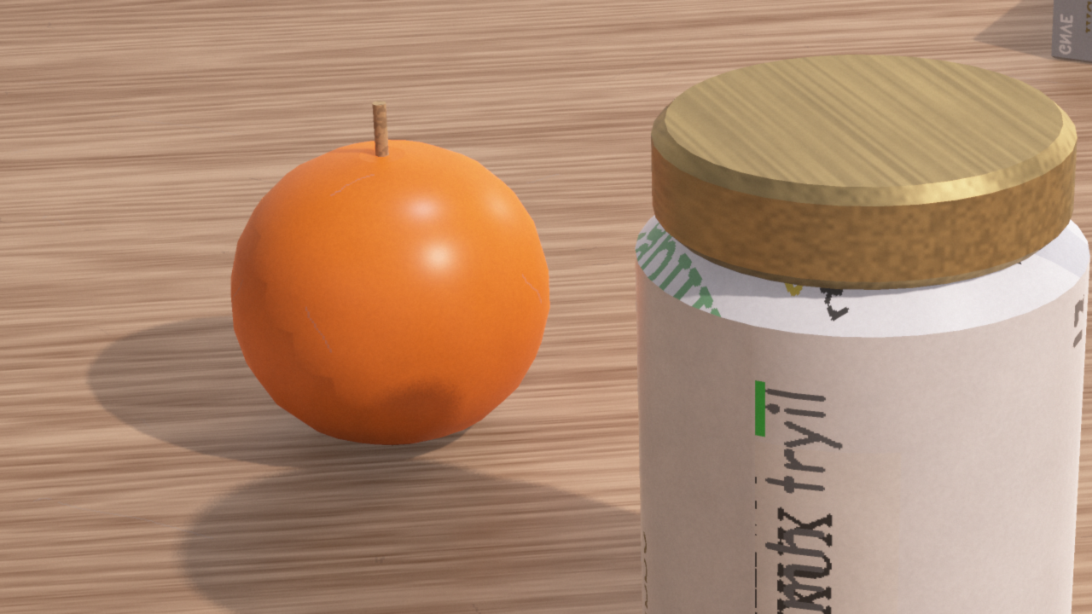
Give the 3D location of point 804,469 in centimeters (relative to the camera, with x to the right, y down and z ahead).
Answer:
(3.6, 2.3, 37.2)

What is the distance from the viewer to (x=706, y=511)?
38.4 cm

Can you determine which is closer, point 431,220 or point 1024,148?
point 1024,148

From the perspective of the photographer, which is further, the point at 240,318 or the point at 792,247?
the point at 240,318

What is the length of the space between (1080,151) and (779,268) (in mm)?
300

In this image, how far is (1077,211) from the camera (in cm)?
61.1

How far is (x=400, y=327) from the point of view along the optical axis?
480 millimetres

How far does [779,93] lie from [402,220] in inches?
4.24

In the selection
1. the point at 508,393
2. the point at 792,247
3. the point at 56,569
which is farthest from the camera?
the point at 508,393

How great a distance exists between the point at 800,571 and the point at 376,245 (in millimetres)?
131

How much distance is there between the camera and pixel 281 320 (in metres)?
0.486

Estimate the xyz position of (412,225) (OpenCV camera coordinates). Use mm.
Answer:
(-24, -15, 482)

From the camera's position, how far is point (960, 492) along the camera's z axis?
373 mm

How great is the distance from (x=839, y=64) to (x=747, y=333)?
0.191ft

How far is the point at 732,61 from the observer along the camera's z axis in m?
0.718

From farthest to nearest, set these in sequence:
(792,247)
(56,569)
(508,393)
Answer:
(508,393), (56,569), (792,247)

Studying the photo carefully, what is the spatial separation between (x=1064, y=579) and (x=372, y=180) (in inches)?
6.14

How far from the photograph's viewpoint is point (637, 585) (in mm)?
459

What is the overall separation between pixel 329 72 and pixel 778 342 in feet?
1.221

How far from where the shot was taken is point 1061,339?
376 mm

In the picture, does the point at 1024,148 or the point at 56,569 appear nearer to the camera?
the point at 1024,148

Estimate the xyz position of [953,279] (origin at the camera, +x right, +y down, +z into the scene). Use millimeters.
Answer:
(56, -4, 364)

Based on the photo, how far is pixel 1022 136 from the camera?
1.227ft
